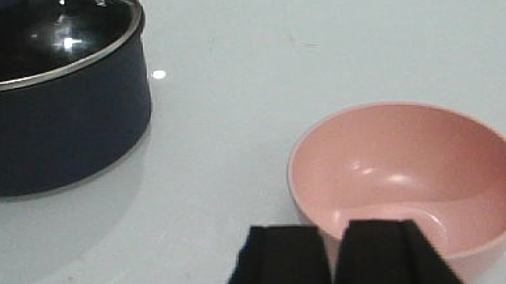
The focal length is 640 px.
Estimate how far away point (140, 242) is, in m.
0.391
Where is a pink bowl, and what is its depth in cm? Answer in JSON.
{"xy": [424, 164], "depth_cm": 41.2}
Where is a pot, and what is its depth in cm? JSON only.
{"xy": [25, 94], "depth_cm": 37.7}
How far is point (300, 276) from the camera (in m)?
0.095
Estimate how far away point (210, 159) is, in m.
0.458
